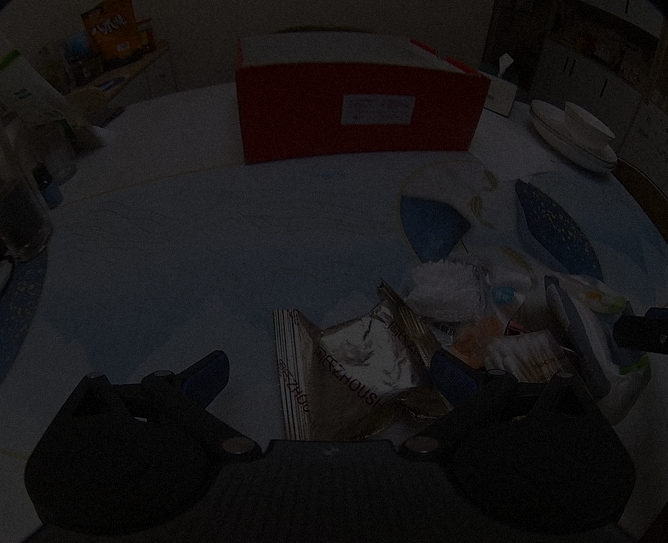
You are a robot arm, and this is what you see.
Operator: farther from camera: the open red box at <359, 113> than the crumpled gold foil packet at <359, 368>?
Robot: Yes.
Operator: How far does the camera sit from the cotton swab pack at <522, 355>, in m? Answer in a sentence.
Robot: The cotton swab pack at <522, 355> sits about 0.135 m away.
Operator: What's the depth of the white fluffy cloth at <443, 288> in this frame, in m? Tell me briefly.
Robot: Maybe 0.188 m.
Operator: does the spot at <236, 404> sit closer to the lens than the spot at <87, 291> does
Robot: Yes.
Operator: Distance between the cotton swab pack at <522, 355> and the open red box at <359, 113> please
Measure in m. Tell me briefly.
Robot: Roughly 0.267 m in a straight line.
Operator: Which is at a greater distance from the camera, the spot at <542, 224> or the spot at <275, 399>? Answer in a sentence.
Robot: The spot at <542, 224>, it's more distant.
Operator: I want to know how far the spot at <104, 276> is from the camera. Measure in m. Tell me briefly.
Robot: Close to 0.216 m.
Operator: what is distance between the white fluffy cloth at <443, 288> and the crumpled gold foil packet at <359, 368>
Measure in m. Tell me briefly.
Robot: 0.080 m or so.
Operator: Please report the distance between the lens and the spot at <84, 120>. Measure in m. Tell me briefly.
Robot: Somewhere near 0.306 m.
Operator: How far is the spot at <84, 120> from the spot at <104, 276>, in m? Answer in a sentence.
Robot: I get 0.298 m.
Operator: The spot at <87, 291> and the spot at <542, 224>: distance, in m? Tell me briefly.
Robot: Estimated: 0.449 m.
